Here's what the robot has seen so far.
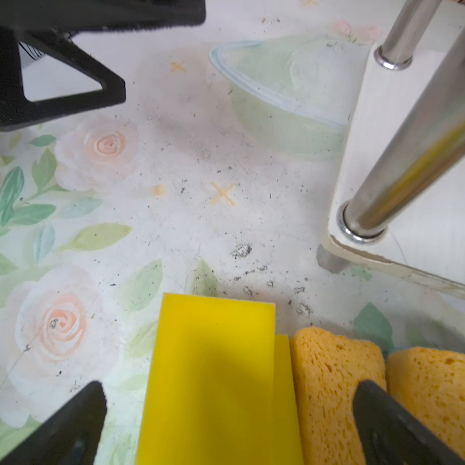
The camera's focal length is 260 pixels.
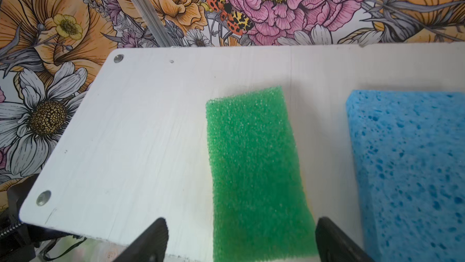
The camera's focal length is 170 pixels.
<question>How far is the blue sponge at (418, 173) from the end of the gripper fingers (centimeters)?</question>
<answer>Around 11.9 centimeters</answer>
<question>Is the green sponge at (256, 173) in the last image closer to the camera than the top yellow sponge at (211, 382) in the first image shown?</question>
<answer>Yep</answer>
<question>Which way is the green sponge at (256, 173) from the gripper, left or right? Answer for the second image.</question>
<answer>Right</answer>
